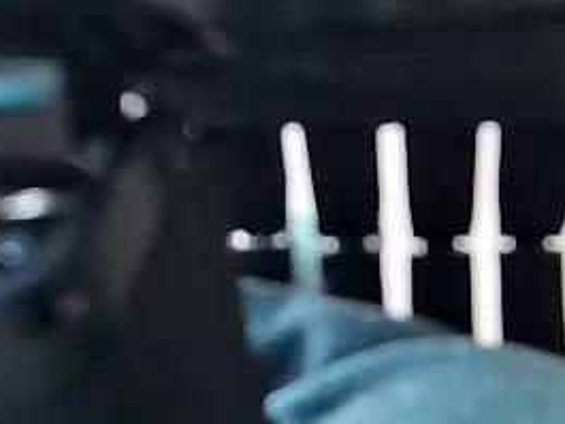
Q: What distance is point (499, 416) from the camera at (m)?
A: 0.07 m
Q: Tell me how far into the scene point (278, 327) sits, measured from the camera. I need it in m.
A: 0.10 m
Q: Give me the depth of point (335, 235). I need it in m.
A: 0.13 m
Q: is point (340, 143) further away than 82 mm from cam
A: yes
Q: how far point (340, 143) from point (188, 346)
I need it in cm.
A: 7 cm
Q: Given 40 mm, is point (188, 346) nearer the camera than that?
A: no
